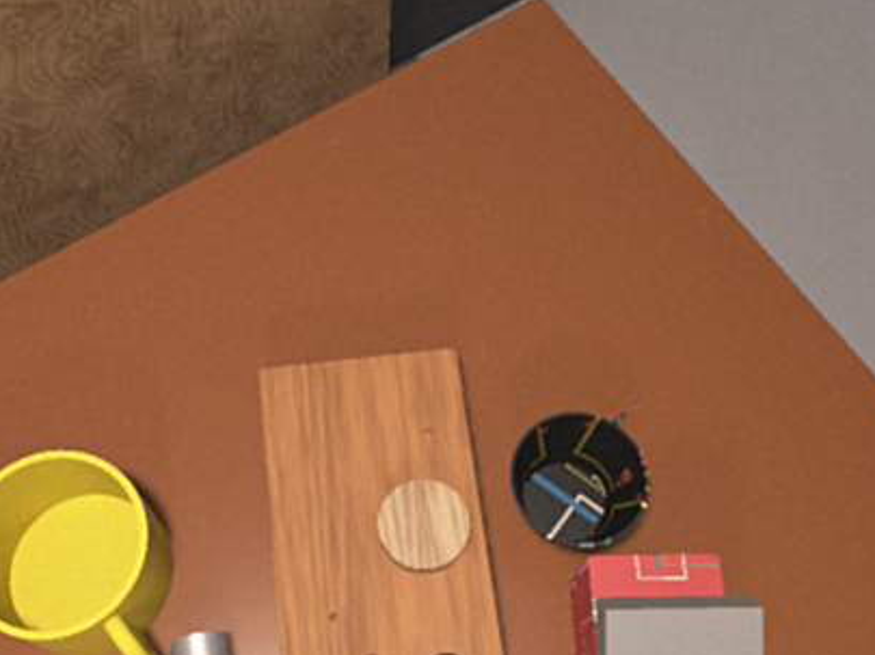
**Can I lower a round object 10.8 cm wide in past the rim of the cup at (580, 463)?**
No.

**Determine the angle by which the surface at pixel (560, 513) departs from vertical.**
90°.

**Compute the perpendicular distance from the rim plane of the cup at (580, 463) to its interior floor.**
5.4 cm.

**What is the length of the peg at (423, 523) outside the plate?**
1.5 cm.

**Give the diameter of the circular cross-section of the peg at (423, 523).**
5.0 cm.

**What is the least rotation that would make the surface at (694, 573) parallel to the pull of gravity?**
90°.

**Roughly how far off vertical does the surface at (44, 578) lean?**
90°.

